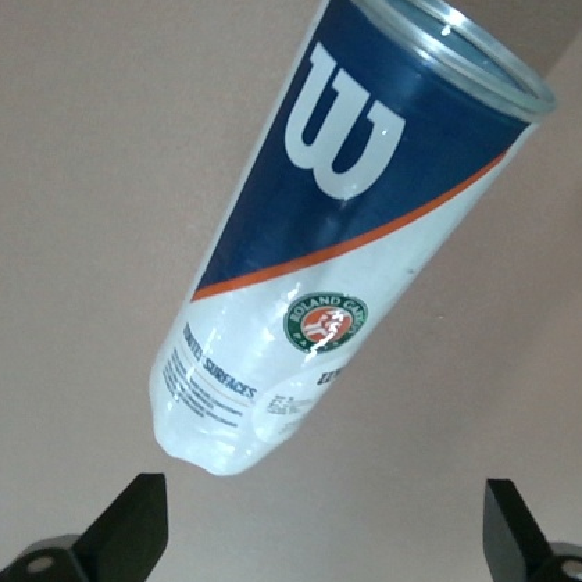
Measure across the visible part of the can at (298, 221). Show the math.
True span: about 19.7 cm
Opposite edges: (153, 404), (462, 16)
Apparent span = sqrt((462 - 153)^2 + (404 - 16)^2) = 496 px
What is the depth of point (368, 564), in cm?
40.9
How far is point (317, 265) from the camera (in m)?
0.17
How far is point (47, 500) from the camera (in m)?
0.42
